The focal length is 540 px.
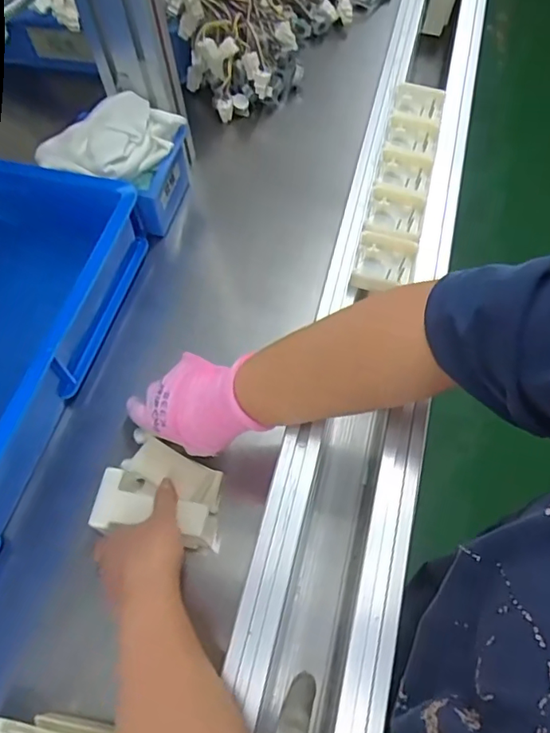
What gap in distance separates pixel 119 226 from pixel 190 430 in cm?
28.7

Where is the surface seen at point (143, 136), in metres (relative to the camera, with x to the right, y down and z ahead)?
(-0.153, -0.269, 0.629)

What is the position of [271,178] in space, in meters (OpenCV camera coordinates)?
(-0.005, -0.259, 0.739)

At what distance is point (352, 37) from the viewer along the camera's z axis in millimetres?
881

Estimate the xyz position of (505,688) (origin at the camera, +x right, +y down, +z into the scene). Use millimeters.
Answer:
(95, 133, 222)

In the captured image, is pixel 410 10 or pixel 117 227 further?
pixel 410 10

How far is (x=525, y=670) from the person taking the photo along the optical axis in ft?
0.712

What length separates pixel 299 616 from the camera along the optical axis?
467 millimetres

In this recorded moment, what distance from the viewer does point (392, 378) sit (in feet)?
1.146

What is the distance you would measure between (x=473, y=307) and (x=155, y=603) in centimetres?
26.3

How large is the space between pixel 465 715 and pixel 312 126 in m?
0.733

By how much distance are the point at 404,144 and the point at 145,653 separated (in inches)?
19.98

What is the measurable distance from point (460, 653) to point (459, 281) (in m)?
0.204

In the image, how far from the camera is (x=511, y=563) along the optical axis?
24.7cm

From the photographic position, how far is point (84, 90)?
869 millimetres

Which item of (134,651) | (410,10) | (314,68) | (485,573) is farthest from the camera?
(314,68)

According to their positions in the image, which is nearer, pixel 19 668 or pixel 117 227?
pixel 19 668

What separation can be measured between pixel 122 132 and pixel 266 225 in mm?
201

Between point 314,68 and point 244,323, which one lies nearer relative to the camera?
point 244,323

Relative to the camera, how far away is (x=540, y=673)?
0.211 metres

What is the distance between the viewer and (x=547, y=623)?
0.219 m

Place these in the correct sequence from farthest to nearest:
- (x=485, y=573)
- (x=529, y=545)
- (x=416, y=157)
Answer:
(x=416, y=157)
(x=485, y=573)
(x=529, y=545)

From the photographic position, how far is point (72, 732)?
402mm
